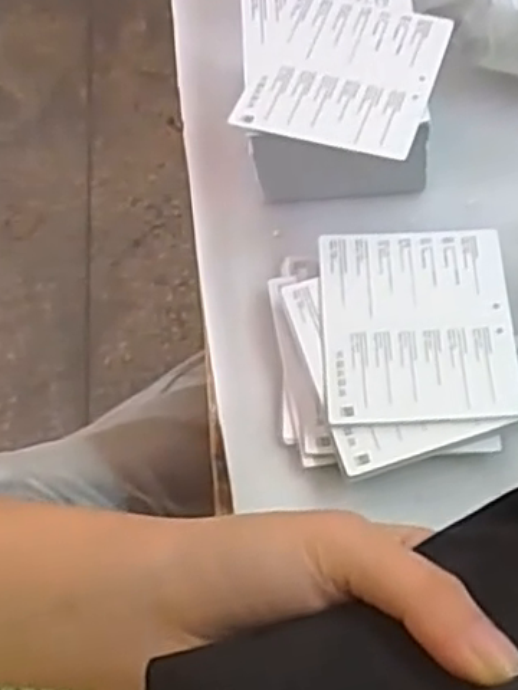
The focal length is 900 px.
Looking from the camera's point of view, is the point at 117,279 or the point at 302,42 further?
the point at 117,279

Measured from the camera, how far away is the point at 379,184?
48.8cm

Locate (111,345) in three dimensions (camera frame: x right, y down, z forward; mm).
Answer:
(-211, -2, 1355)

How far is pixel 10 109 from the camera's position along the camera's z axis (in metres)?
1.600

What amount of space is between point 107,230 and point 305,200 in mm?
1007

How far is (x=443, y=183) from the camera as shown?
0.485 meters

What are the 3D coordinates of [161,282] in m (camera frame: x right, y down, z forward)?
(-0.142, -0.097, 1.381)

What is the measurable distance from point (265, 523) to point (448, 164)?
289mm

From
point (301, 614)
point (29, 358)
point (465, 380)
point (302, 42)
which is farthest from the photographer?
point (29, 358)

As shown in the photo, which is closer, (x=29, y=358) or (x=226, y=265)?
(x=226, y=265)

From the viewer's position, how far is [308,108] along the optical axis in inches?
17.35

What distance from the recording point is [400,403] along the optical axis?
408 mm

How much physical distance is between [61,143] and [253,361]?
121.2 cm

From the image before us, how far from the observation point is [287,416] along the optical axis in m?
0.429

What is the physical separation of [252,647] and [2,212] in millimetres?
1354

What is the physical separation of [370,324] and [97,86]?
129.9 cm

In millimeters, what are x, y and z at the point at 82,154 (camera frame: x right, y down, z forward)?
(-293, -324, 1552)

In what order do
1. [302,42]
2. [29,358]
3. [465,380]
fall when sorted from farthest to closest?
[29,358] > [302,42] > [465,380]

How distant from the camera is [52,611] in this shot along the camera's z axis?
0.282 metres

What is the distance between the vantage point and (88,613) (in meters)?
0.278

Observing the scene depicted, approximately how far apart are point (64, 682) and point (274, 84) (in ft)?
0.958

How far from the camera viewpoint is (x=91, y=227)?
1.459m

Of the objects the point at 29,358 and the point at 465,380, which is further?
the point at 29,358
